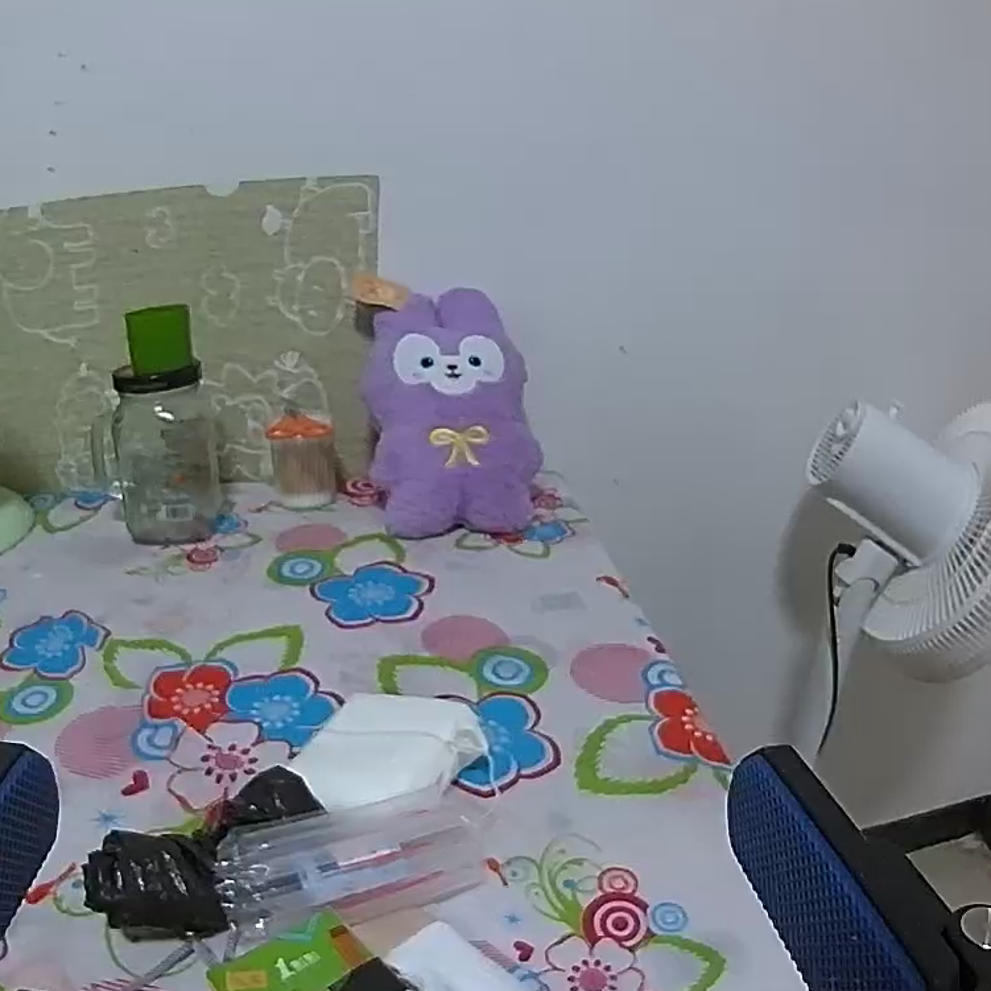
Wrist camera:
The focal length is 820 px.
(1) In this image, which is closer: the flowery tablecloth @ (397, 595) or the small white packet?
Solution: the small white packet
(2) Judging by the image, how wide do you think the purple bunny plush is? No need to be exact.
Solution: 5 inches
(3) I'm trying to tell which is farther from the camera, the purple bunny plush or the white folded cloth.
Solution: the purple bunny plush
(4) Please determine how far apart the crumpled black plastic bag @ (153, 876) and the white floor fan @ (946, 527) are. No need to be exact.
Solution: 27 inches
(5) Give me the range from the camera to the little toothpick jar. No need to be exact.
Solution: 27 inches
